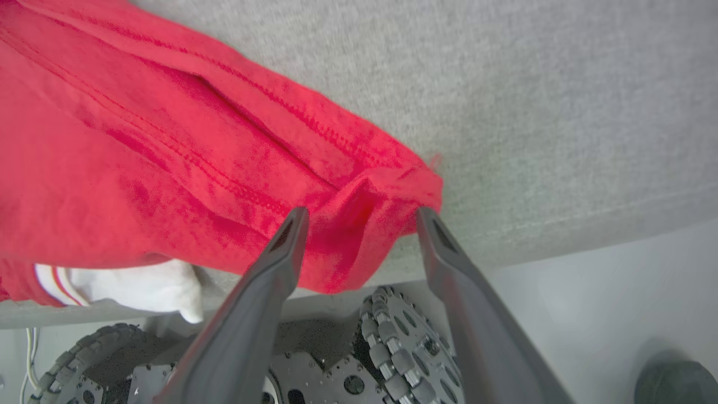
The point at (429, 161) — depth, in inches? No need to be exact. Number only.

5

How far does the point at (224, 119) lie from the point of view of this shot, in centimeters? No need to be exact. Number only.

12

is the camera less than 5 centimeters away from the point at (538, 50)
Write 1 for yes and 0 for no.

0

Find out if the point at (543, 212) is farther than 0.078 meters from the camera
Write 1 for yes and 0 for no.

1

